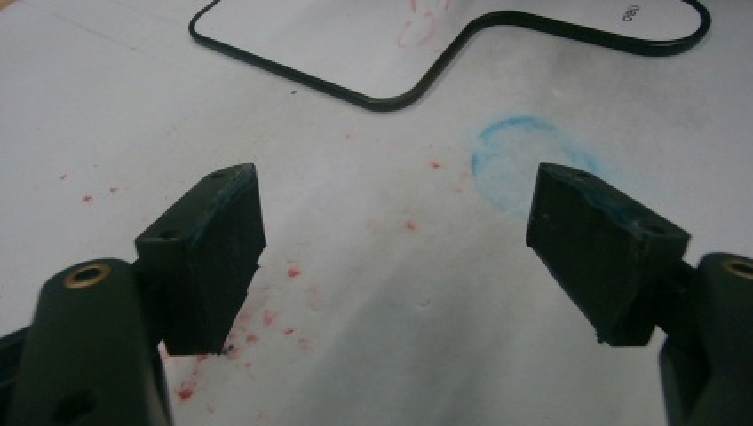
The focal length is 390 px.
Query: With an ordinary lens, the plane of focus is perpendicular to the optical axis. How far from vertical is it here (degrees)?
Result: 58
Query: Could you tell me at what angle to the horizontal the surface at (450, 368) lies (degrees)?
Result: 0
